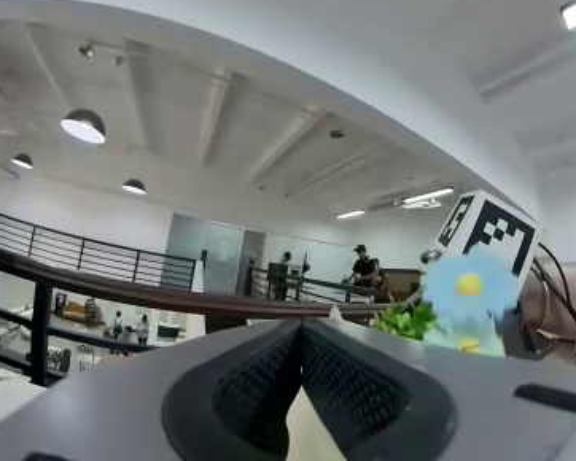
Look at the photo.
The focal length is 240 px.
the point at [509, 178] range from camera: 2.30 m.
measured depth of the point at [131, 231]: 5.75 m.
the point at [140, 83] or the point at [509, 156] farther away: The point at [140, 83].
the point at [80, 213] depth from viewpoint: 5.17 m.
point-to-point distance the point at [476, 123]–the point at [80, 213]: 8.19 m.
